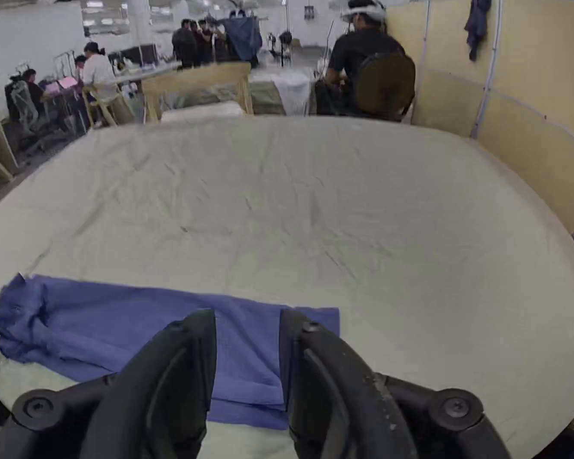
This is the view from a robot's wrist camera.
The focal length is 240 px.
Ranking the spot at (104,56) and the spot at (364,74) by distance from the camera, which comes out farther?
The spot at (104,56), I'd say.
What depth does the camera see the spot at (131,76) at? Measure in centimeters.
Estimated at 117.9 cm.
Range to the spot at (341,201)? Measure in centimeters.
About 51.3 cm from the camera.
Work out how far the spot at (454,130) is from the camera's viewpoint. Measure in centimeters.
The camera is 146.7 cm from the spot at (454,130).
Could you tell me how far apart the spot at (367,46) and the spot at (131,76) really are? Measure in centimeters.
approx 151.4 cm
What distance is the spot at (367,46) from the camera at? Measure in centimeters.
The spot at (367,46) sits about 108.8 cm away.
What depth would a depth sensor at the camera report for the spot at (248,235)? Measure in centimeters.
The camera is 43.2 cm from the spot at (248,235).
